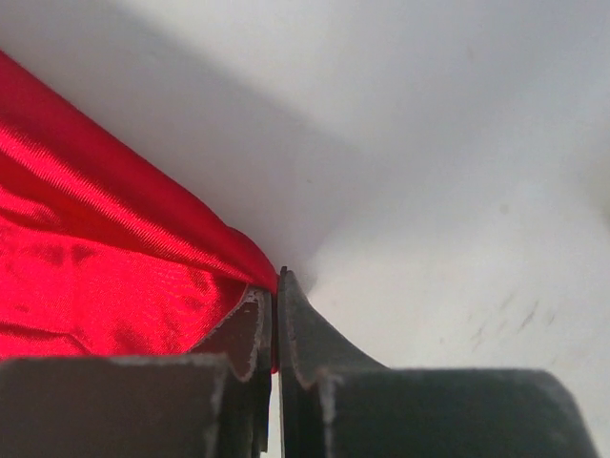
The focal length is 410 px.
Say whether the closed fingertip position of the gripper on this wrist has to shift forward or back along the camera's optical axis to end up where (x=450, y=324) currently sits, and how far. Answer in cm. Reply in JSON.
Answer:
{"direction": "forward", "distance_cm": 2.7}

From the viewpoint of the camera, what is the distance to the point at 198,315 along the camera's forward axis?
0.152m

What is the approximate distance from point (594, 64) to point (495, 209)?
53 millimetres

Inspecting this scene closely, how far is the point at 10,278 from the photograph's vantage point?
0.467 ft

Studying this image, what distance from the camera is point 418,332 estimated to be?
0.177 meters

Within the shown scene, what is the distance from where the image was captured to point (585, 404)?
20.1cm

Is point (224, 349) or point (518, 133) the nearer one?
point (224, 349)

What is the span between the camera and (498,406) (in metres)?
0.032

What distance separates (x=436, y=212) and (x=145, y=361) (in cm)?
13.5

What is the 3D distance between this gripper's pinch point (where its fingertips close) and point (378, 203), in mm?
45

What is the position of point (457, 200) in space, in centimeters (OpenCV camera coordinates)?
(5.4, -1.0, 15.0)

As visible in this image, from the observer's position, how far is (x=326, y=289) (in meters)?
0.165

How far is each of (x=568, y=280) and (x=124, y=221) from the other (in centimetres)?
16.8

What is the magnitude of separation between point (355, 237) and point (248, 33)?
0.078 meters

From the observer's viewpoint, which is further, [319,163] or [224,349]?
[319,163]

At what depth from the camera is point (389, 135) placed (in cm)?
13.8

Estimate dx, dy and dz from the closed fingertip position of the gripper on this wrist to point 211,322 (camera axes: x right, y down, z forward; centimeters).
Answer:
(-2.4, 1.8, 0.3)

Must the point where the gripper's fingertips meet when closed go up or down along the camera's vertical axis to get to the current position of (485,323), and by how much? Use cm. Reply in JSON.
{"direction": "down", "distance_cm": 2.3}

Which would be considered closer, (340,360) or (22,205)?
(340,360)

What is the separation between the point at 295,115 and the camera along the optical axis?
5.27 inches

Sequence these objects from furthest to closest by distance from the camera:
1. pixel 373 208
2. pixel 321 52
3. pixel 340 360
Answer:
pixel 373 208, pixel 321 52, pixel 340 360

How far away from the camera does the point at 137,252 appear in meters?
0.139

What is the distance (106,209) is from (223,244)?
0.127ft

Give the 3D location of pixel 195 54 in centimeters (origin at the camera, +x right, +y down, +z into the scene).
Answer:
(-3.4, -5.3, 12.4)

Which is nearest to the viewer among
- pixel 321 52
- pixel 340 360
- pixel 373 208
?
pixel 340 360

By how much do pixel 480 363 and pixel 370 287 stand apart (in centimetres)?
6.6

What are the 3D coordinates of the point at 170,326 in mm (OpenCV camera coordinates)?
(-52, 37, 154)
